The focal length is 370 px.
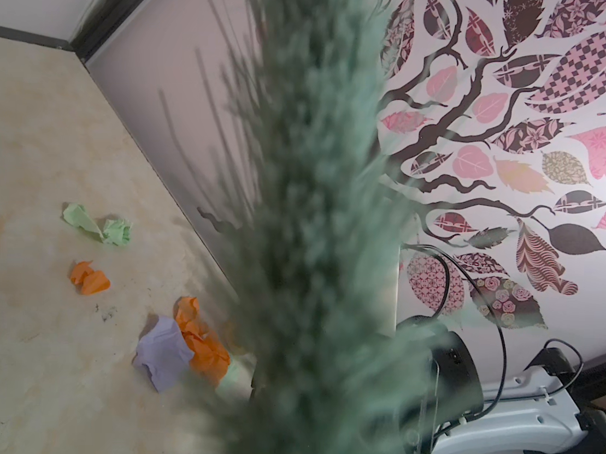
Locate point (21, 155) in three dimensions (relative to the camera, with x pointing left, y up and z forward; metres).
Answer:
(0.361, 0.086, 0.454)

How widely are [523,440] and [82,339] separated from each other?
0.458m

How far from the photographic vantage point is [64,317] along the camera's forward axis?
15.99 inches

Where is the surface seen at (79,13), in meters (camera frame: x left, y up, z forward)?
(0.421, 0.375, 0.654)

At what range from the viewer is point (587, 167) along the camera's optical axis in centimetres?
61.1

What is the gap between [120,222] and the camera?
1.735 ft

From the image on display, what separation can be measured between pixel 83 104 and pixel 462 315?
2.521 feet

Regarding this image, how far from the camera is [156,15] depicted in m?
0.677

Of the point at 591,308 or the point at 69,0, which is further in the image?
the point at 591,308

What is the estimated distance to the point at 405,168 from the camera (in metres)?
0.665

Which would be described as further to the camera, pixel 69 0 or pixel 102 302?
pixel 69 0

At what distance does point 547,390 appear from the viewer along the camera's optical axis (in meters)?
0.388

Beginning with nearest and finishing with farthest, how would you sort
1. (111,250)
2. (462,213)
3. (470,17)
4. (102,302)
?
1. (102,302)
2. (111,250)
3. (470,17)
4. (462,213)

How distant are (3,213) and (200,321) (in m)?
0.289

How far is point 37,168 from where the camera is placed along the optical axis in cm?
46.5

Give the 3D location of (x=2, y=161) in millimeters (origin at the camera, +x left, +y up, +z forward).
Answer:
(364, 75, 428)

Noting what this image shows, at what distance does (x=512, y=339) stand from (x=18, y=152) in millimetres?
847

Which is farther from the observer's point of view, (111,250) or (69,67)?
(69,67)

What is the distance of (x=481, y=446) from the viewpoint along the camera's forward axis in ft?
1.134

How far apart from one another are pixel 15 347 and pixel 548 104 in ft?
2.542

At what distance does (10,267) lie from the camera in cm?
38.1

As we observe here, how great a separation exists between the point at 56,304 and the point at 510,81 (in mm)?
710

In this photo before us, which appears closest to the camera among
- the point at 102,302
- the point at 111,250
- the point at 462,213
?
the point at 102,302
